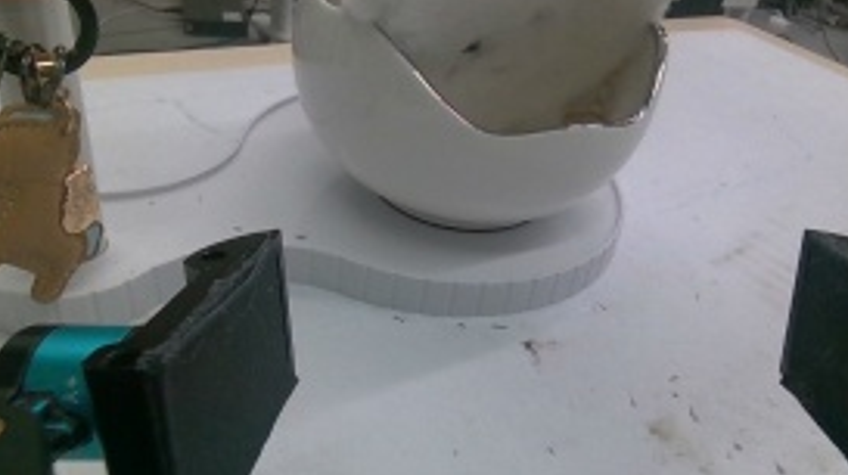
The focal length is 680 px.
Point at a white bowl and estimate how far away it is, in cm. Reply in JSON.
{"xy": [476, 178], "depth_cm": 22.0}
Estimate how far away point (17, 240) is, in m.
0.189
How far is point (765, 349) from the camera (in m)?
0.259
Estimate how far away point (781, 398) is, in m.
0.238
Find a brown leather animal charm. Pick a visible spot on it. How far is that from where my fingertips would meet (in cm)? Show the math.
Where the fingertips would meet: at (536, 308), depth ≈ 11.4 cm
Brown leather animal charm: at (20, 147), depth ≈ 17.8 cm
Ahead = object depth − fingertip depth = 17.8 − 11.4 = 6.4 cm
Right of the fingertips ≈ -13.1 cm
Down from the fingertips ≈ -3.9 cm
Distance = √(ahead² + right² + down²) = √(6.4² + (-13.1)² + (-3.9)²) = 15.1 cm
